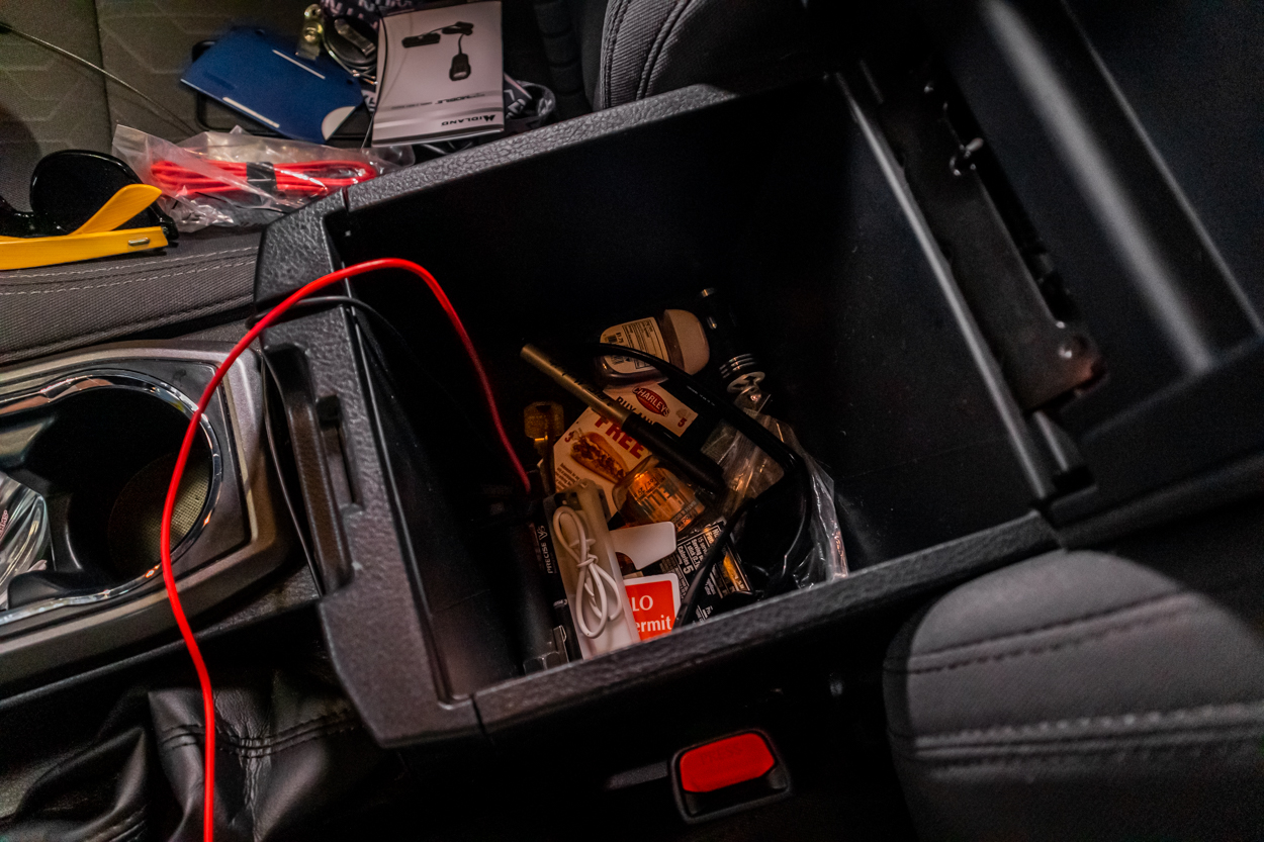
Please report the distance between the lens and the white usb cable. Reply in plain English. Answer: Close to 42.1 cm.
